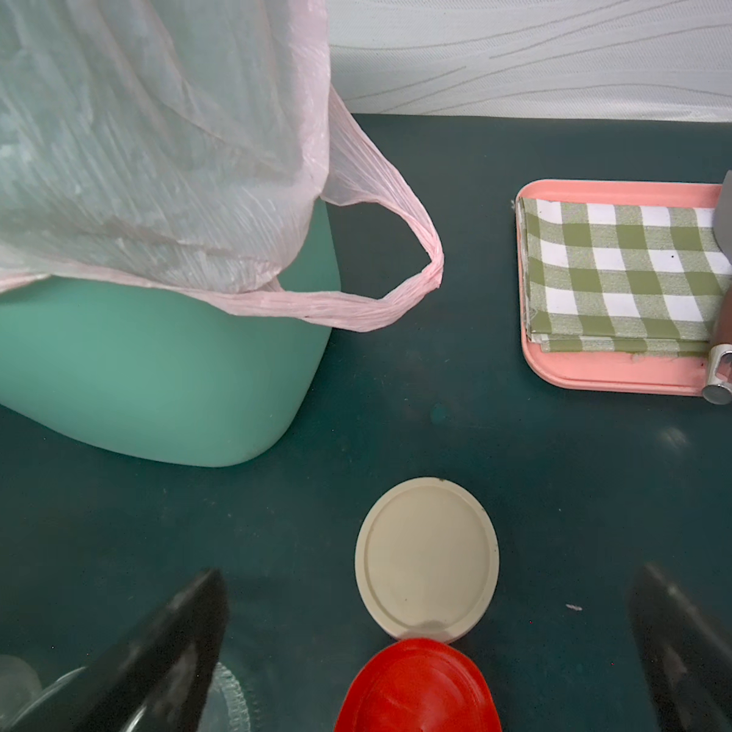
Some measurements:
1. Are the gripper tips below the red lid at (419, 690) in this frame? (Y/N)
N
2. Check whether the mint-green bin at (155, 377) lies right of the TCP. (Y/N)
N
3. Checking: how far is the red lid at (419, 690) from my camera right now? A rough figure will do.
0.19 m
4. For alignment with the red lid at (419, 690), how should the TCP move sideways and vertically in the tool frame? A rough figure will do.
left by 0.00 m / down by 0.13 m
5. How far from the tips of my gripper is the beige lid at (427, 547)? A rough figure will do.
0.15 m
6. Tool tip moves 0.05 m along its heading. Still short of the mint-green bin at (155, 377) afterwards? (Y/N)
Y
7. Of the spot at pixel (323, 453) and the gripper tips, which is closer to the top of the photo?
the spot at pixel (323, 453)
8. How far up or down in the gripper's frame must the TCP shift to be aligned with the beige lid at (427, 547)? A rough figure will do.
down by 0.11 m
